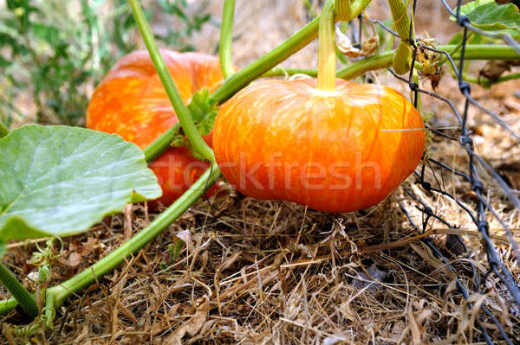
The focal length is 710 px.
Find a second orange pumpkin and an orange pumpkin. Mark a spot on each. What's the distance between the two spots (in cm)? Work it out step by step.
Second orange pumpkin: at (152, 109), depth ≈ 82.4 cm
Orange pumpkin: at (317, 143), depth ≈ 62.1 cm
Offset across the image ≈ 18.1 cm
Depth offset = 82.4 - 62.1 = 20.3 cm
Total distance = √(offset across the image² + depth offset²) = √(18.1² + 20.3²) = 27.2 cm
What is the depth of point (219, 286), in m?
0.656
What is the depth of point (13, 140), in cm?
59.6
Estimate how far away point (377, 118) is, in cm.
62.8
